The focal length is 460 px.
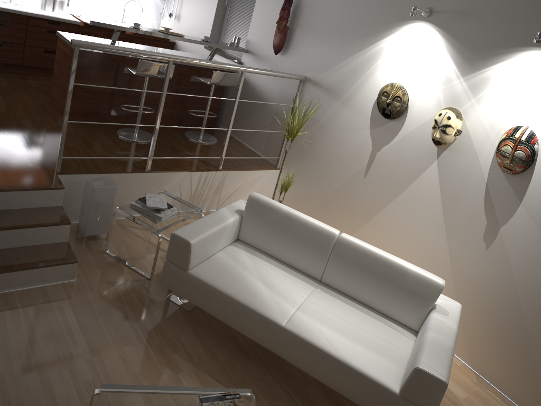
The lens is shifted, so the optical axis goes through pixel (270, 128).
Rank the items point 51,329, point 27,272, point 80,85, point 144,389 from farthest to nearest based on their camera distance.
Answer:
point 80,85 > point 27,272 > point 51,329 > point 144,389

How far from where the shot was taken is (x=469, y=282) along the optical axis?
11.1 feet

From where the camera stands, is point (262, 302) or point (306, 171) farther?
point (306, 171)

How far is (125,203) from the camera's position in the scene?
13.3ft

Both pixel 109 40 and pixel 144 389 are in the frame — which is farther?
pixel 109 40

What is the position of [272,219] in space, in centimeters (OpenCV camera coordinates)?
(2, 65, 335)

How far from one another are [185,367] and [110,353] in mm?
432

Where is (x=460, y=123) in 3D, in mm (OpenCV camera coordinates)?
(1417, -37, 3452)

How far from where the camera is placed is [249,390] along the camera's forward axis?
2.33 m

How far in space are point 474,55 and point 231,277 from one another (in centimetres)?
235

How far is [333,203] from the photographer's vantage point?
4441 mm

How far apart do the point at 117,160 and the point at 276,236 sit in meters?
1.69

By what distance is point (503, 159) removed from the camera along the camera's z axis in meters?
3.18

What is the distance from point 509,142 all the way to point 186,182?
2.74 m

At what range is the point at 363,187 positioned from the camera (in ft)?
13.7

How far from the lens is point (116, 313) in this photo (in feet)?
9.69

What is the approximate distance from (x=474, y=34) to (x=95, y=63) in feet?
11.7

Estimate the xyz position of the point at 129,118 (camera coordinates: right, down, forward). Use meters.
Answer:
(-1.58, -0.11, 5.19)

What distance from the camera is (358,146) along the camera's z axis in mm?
4226

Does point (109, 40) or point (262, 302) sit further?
point (109, 40)

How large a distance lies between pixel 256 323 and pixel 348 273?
733 millimetres

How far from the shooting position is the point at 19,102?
4910 mm

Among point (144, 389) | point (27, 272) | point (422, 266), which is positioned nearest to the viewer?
point (144, 389)
